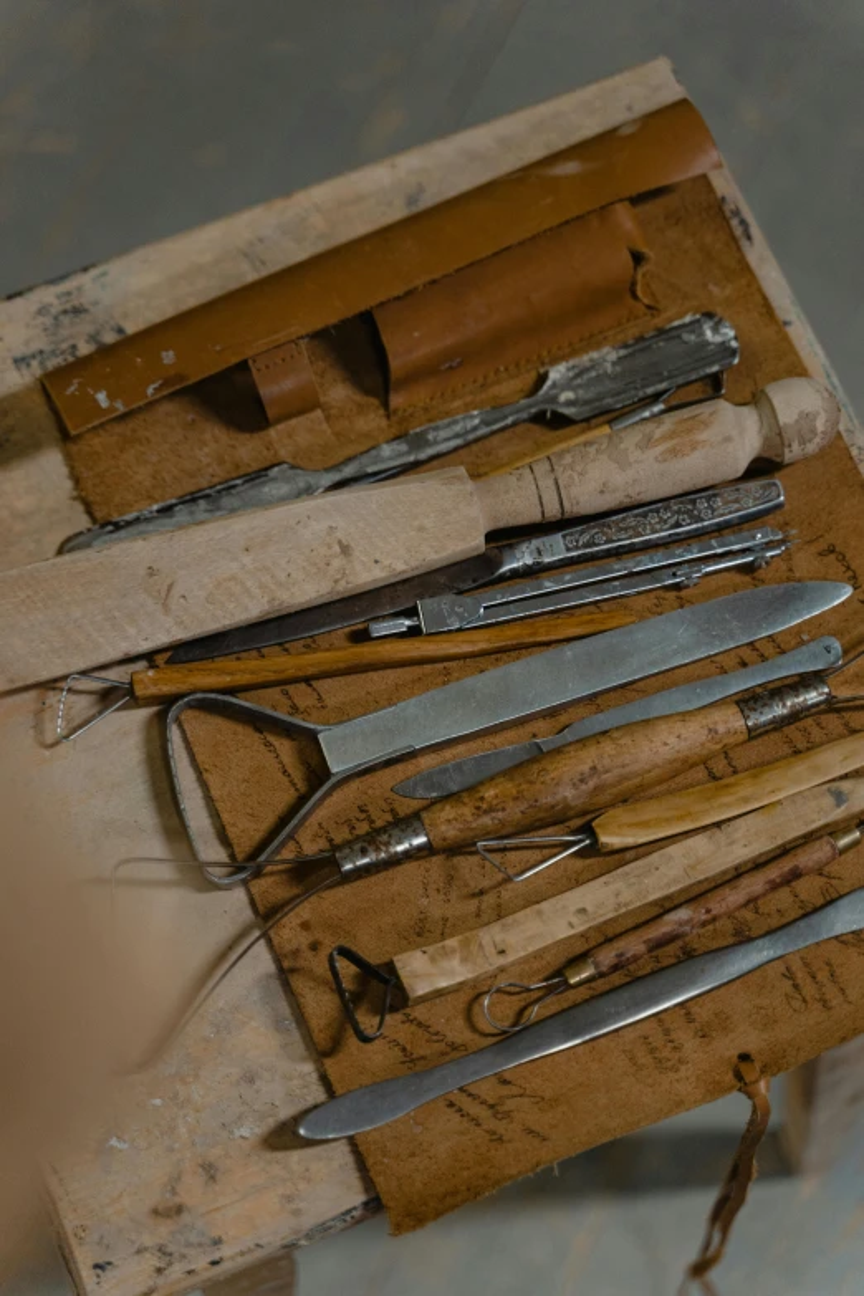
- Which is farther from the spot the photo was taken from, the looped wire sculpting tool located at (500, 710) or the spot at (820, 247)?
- the spot at (820, 247)
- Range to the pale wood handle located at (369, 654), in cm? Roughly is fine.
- 65 cm
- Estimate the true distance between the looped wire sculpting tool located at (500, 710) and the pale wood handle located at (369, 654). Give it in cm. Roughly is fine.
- 5 cm
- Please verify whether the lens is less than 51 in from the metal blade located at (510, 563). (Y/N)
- Y
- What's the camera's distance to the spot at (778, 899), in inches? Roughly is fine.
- 26 in
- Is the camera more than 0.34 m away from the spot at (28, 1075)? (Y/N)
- Y
